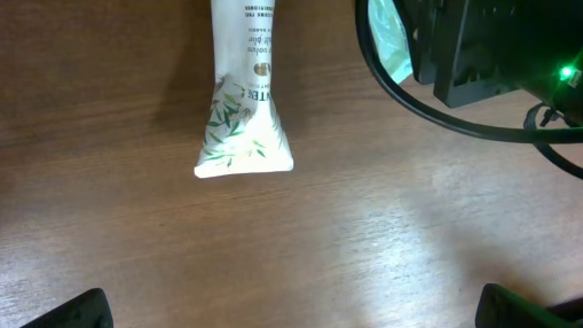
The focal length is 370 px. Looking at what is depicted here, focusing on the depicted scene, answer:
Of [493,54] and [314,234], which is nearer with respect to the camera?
[493,54]

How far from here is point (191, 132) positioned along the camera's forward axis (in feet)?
0.957

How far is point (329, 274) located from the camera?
0.373 m

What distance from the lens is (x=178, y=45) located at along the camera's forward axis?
0.269 m

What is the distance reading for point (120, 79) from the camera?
267 millimetres

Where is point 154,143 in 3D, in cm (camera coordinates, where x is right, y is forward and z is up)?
(-10.5, 28.7, 1.5)

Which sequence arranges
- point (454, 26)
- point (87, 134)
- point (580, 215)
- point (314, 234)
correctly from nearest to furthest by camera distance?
point (454, 26), point (87, 134), point (314, 234), point (580, 215)

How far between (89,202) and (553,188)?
1.540 feet

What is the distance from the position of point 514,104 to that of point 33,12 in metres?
0.402

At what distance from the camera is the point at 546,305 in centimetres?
48.4

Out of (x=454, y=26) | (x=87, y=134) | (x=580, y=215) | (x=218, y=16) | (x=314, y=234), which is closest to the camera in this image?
(x=454, y=26)

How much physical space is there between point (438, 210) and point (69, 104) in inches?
13.43

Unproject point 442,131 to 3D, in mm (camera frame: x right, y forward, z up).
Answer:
(142, 349, 31)

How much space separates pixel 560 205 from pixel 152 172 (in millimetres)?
444

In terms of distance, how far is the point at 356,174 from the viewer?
342 mm

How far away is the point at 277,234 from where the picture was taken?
0.342 metres

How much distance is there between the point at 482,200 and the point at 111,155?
1.179 ft

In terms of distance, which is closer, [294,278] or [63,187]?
[63,187]

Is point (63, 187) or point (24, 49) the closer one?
point (24, 49)

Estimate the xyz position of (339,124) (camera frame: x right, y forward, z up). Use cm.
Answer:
(4.1, 32.0, 3.4)

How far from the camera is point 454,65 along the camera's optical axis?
0.586ft

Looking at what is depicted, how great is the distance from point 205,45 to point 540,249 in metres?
0.444

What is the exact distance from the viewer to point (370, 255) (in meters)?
0.377
